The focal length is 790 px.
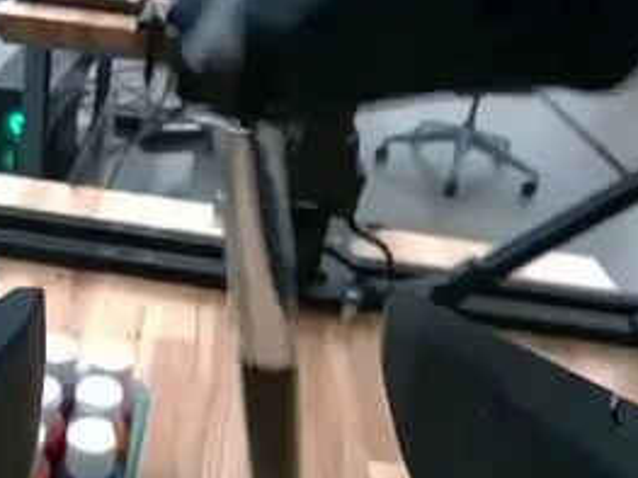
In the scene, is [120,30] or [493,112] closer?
[120,30]

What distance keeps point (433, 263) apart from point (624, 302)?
0.595 ft

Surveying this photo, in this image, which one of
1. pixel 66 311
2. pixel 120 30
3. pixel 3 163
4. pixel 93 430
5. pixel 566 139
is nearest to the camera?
pixel 93 430

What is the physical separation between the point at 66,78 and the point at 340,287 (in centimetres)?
152.5

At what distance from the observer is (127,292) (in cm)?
71.1

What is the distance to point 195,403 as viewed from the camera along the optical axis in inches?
23.50

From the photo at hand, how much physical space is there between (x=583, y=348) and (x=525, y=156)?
299.1 centimetres

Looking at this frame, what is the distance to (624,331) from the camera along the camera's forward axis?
81.2 centimetres

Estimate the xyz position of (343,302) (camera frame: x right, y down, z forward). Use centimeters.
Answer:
(1.8, 5.7, 74.7)

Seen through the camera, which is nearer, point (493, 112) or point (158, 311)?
point (158, 311)

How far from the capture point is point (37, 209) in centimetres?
77.4

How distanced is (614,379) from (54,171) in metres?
1.60

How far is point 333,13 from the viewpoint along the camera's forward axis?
7.8 cm

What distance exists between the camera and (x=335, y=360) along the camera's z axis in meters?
0.69

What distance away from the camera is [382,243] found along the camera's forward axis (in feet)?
2.66

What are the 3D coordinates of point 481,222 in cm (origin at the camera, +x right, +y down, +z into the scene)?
(56.6, -6.6, 304.9)

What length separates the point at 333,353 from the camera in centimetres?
69.9
